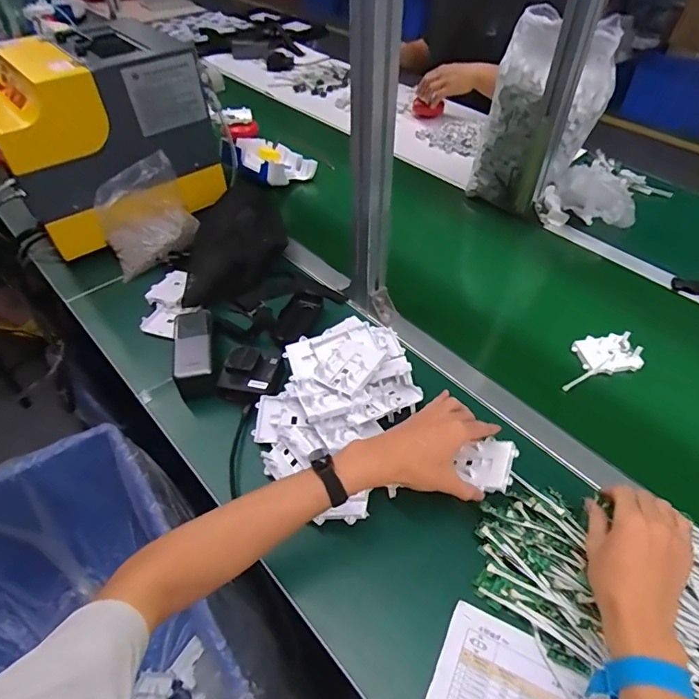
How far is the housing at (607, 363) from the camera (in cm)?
70.6
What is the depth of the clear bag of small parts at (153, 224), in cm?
85.2
